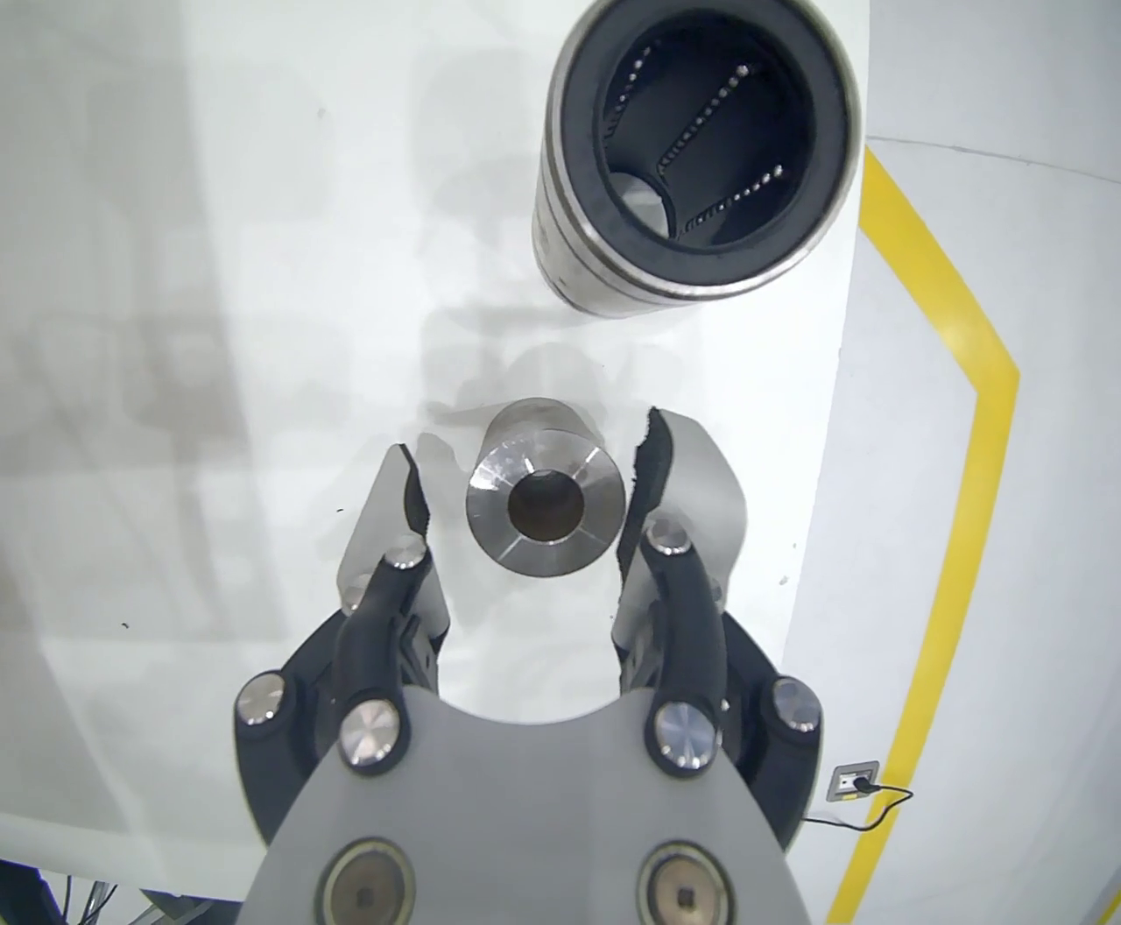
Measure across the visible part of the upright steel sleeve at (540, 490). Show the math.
True size: about 3.6 cm
Edges: (476, 539), (600, 446)
Apparent size = sqrt((600 - 476)^2 + (539 - 446)^2) = 155 px
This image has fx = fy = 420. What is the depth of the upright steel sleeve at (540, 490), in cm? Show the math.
Distance from the camera = focal length * true size / apparent size = 420 * 3.6 / 155 = 9.8 cm
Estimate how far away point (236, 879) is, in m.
0.197
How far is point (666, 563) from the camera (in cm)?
8.3
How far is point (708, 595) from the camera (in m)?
0.078
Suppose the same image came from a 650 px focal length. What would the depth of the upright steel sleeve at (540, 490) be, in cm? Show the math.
Distance from the camera = focal length * true size / apparent size = 650 * 3.6 / 155 = 15.1 cm
